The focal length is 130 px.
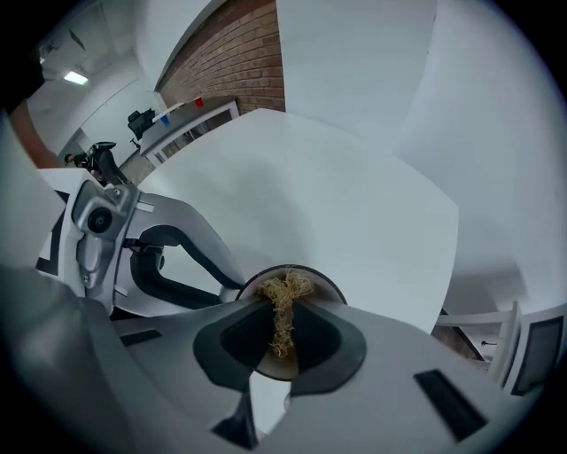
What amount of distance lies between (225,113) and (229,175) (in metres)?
1.089

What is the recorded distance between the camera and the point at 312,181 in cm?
24.8

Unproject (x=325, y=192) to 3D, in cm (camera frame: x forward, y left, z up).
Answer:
(23.4, -7.4, 6.3)

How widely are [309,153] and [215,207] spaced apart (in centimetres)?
24.0

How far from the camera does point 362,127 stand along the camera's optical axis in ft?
0.972

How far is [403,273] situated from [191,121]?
1.189m

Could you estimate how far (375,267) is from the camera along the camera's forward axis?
169mm

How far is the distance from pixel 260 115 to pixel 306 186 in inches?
16.94

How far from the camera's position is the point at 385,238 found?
0.609 feet

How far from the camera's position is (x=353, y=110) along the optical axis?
0.910 feet

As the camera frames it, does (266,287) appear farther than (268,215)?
No

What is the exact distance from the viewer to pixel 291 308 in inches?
3.77

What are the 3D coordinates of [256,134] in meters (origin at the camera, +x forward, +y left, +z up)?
(0.356, 0.088, 0.286)

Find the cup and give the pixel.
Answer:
[328, 286]

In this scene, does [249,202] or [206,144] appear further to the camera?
[206,144]

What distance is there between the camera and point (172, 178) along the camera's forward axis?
30.1 cm

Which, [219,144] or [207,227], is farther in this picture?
[219,144]

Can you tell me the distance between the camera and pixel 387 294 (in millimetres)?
150
